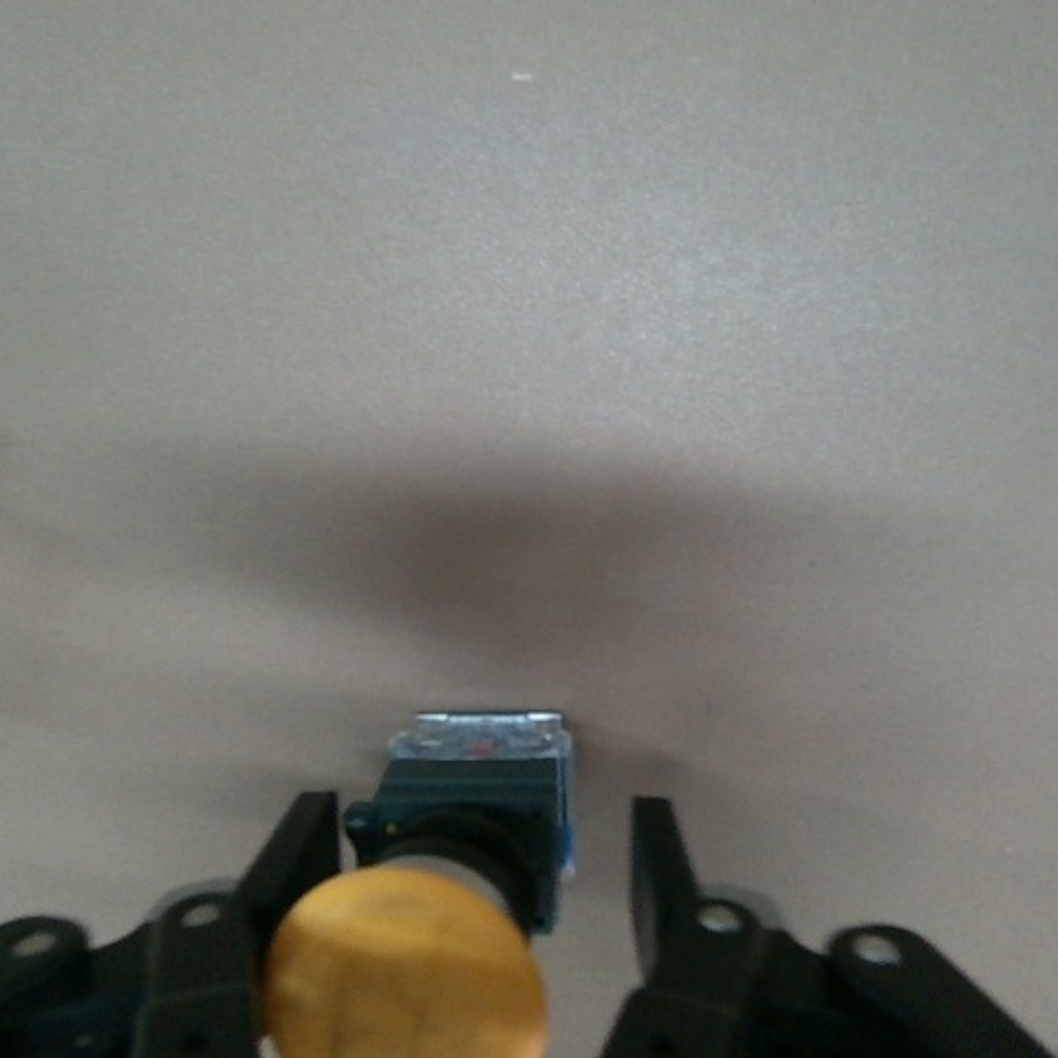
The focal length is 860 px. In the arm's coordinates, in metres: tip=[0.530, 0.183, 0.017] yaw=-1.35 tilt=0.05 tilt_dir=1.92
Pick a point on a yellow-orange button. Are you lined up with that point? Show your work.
Yellow-orange button: pixel (415, 979)
Spot straight below the gripper: (489, 842)
Offset right in the image: about -0.003 m
Offset up in the image: about 0.009 m (as if seen from straight overhead; perspective puts the point's pixel below the landing spot)
Image right, in the arm's axes = (cos(yaw), sin(yaw)) = (cos(-1.35), sin(-1.35)) = (0.219, -0.976)
Image up, in the arm's axes = (-sin(yaw), cos(yaw)) = (0.976, 0.219)
Move = offset right * image right + offset up * image up = -0.003 * (0.219, -0.976) + 0.009 * (0.976, 0.219) = (0.008, 0.005) m
Goal = tip + move = (0.530, 0.183) + (0.008, 0.005) = (0.538, 0.188) m
Distance to move = sqrt(0.008^2 + 0.005^2) = 0.009 m
Lined up (within 0.02 m)? 0.009 < 0.02, so yes
